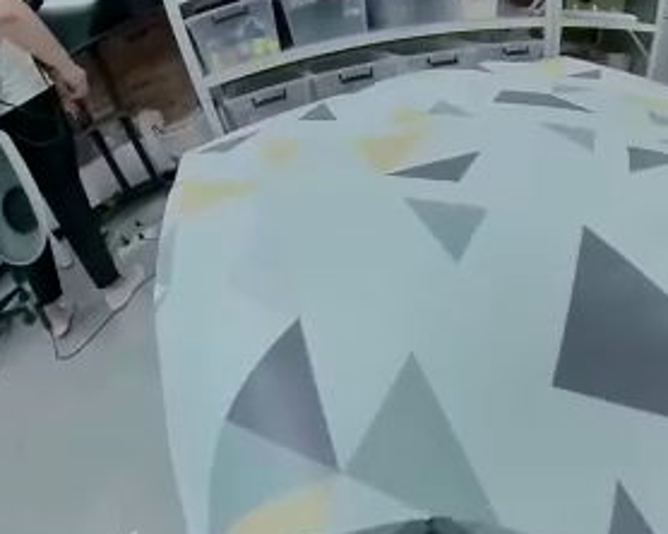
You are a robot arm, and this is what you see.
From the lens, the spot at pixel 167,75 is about 2.26 meters away.
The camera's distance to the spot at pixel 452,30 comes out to 1.79 meters.
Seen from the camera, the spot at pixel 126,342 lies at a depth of 1.49 meters.
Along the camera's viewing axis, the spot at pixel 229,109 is 1.84 meters out.
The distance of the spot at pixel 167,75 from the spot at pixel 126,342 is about 1.70 meters.
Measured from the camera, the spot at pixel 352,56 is 1.95 meters away.
